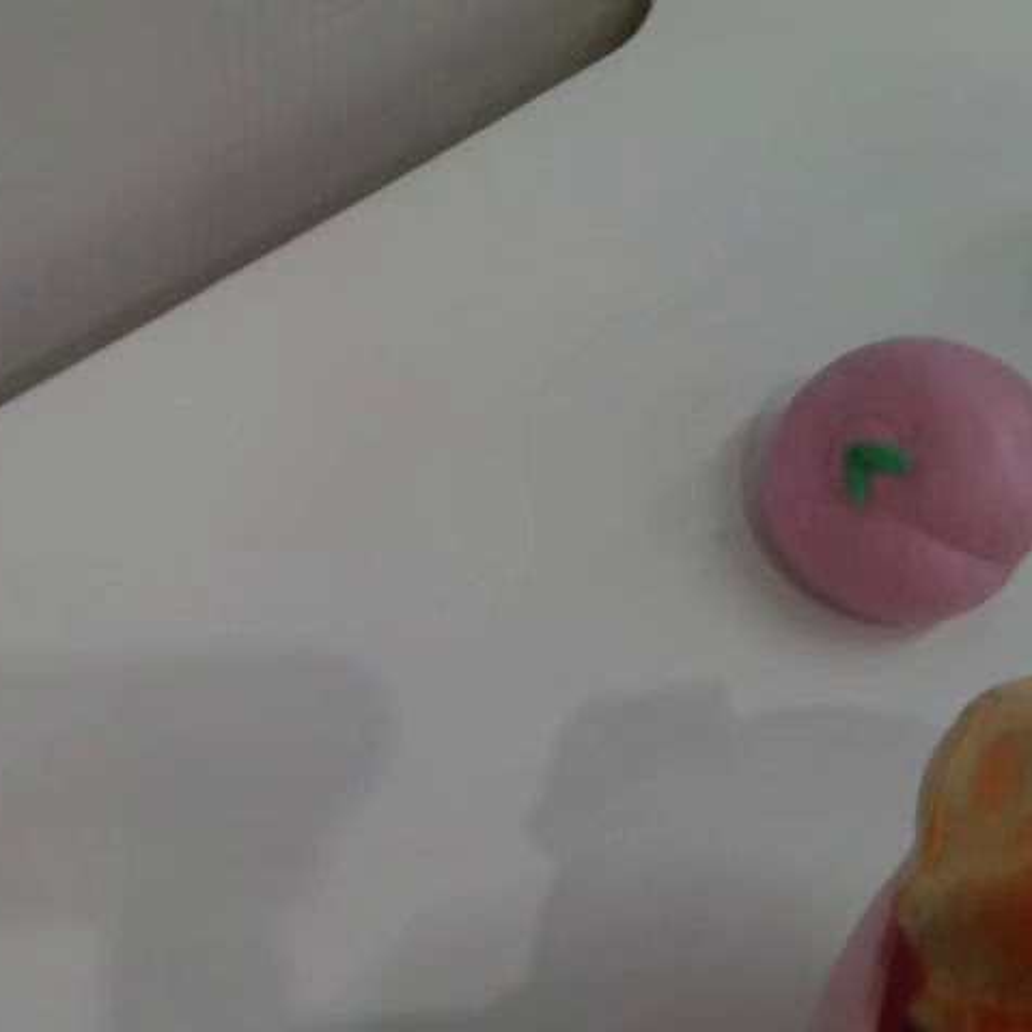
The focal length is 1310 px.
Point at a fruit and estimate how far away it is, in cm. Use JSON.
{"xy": [908, 477], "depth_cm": 28.2}
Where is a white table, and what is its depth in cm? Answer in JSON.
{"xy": [358, 541], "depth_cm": 30.4}
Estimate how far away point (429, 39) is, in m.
0.370
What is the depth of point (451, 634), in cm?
29.5
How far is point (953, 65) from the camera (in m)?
0.410
